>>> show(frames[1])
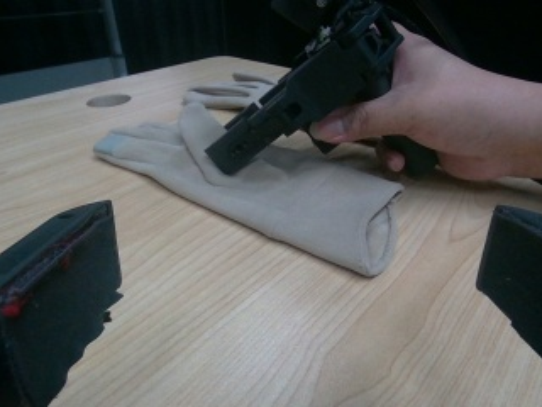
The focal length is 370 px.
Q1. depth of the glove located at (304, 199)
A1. 24.1 cm

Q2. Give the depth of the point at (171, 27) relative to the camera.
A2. 97.8 cm

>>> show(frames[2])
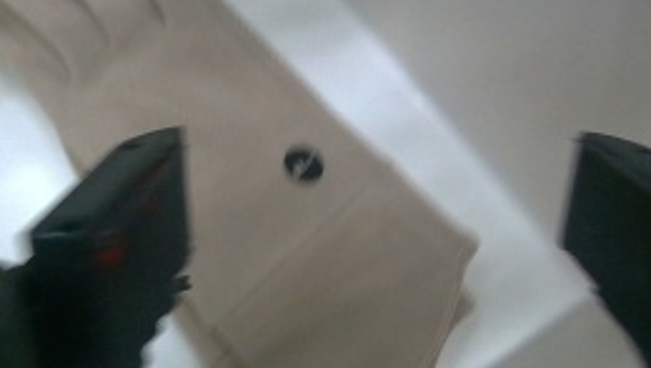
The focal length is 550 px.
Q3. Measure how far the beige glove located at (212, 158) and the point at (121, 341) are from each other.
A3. 12.5 cm

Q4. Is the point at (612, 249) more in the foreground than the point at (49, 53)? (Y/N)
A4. Y

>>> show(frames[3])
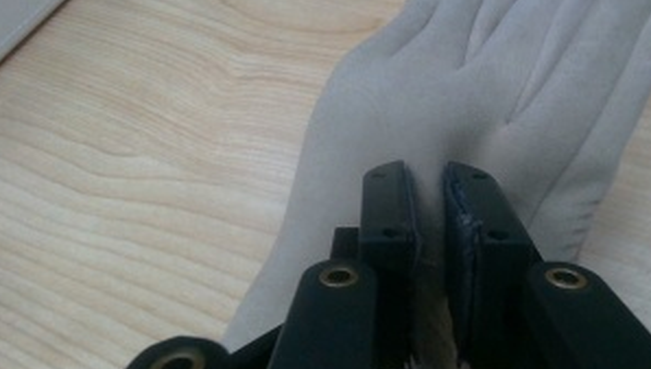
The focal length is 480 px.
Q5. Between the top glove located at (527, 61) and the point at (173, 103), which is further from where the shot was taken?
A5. The point at (173, 103)

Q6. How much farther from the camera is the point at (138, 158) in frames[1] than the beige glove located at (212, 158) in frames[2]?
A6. 9.3 cm

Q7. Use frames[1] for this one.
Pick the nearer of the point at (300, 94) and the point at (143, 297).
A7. The point at (143, 297)

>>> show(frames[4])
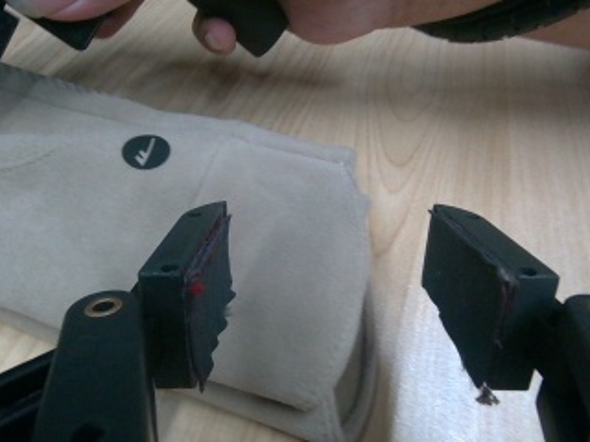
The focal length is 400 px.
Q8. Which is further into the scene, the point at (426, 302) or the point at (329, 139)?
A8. The point at (329, 139)

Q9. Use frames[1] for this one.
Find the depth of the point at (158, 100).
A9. 42.4 cm

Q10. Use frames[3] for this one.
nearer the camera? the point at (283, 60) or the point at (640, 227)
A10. The point at (640, 227)

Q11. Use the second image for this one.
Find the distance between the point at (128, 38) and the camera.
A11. 20.3 cm

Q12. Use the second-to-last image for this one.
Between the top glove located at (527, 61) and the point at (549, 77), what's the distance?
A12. 0.9 cm

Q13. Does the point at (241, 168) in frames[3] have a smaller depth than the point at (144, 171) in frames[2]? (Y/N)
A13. N

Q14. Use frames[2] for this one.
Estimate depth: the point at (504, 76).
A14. 20.2 cm

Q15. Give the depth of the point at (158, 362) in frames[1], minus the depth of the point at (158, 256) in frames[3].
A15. -2.6 cm

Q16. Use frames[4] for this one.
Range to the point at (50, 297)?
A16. 11.3 cm

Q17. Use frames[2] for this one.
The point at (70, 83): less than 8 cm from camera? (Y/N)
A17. N

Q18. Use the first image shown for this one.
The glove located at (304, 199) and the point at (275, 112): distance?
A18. 6.0 cm

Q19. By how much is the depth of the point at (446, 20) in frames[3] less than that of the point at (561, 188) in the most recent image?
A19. 3.0 cm

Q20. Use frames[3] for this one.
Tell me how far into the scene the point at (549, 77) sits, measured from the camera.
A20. 10.0 cm

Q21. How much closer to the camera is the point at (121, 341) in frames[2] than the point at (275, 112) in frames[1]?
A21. 14.0 cm

